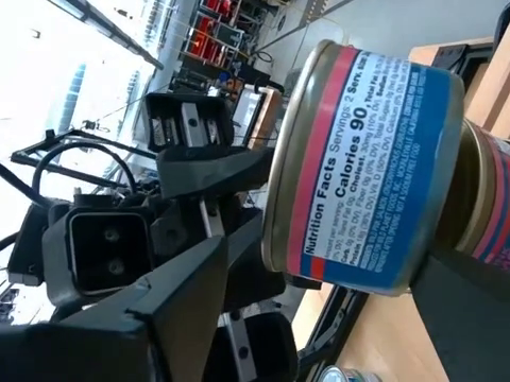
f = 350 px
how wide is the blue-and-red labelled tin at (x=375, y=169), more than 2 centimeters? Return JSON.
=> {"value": true}
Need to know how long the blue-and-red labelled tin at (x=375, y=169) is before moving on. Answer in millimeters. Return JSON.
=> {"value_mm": 70}
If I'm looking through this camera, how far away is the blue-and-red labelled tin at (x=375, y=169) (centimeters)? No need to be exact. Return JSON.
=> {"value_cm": 9}
